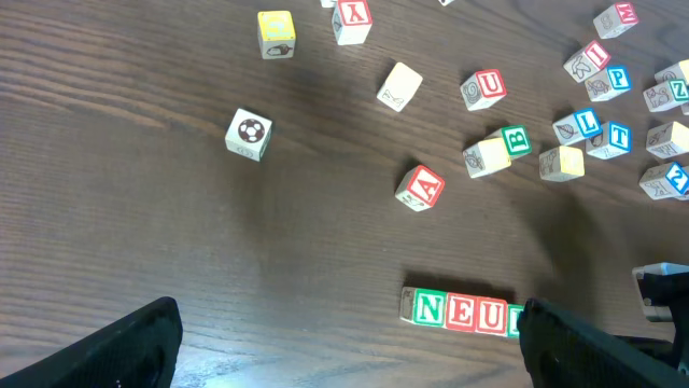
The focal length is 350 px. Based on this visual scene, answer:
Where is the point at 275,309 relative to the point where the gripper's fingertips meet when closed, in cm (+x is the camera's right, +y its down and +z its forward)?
(-6.0, 6.3, 19.9)

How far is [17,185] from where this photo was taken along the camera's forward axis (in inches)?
10.59

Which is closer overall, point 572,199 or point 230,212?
point 230,212

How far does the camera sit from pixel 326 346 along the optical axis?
0.978ft

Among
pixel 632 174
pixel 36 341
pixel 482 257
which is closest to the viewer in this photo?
pixel 36 341

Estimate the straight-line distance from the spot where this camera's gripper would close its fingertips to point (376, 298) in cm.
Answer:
23.1

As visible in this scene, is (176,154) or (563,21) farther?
(563,21)

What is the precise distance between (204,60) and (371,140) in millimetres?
175

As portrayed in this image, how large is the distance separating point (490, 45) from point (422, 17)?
0.09 m

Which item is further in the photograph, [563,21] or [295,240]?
[563,21]

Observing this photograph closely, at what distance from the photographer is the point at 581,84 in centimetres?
43.3

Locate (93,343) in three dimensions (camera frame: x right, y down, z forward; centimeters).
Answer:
(-5.1, 3.0, 6.9)

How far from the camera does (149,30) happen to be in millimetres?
317

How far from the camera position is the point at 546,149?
398 mm

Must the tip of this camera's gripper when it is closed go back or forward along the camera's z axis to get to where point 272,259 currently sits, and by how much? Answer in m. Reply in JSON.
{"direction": "forward", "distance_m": 0.207}

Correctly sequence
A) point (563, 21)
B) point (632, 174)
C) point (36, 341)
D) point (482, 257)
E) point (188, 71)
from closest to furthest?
point (36, 341) → point (188, 71) → point (482, 257) → point (632, 174) → point (563, 21)

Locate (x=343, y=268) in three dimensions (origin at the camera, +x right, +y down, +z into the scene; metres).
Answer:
(-0.003, 0.067, 0.315)

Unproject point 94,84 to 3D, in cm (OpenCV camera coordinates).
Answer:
(-21.7, -9.5, 29.7)

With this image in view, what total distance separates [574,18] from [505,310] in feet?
1.30

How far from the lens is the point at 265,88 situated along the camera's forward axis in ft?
1.09

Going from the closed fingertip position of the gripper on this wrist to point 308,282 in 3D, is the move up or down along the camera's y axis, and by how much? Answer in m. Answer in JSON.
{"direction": "down", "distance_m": 0.043}

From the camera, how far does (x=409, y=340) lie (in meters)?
0.32

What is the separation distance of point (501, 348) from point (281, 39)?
35.5 cm

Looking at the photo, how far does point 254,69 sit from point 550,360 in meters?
0.33

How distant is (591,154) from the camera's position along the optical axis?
1.346 feet

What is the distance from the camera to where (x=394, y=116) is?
1.177 feet

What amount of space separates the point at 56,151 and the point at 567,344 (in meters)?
0.36
